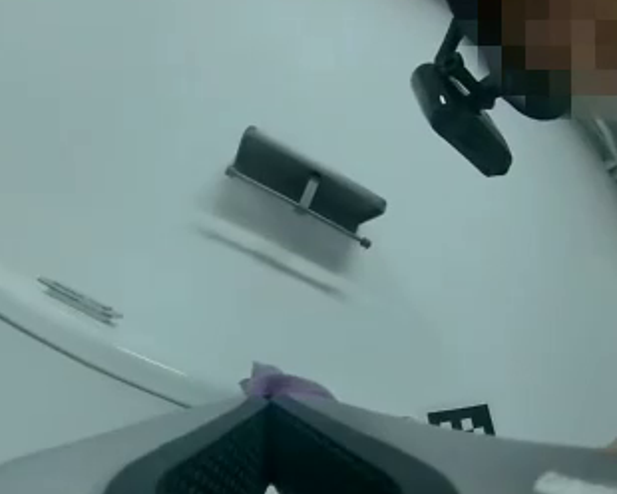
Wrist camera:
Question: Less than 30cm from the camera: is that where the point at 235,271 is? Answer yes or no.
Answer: no

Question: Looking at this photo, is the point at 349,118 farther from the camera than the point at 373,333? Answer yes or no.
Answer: yes

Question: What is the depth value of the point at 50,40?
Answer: roughly 45.1cm

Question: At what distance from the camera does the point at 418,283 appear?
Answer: roughly 66.4cm

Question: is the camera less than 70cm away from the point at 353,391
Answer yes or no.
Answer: yes

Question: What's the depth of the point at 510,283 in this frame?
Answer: roughly 81.1cm

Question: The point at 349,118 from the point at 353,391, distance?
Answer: roughly 60.6cm

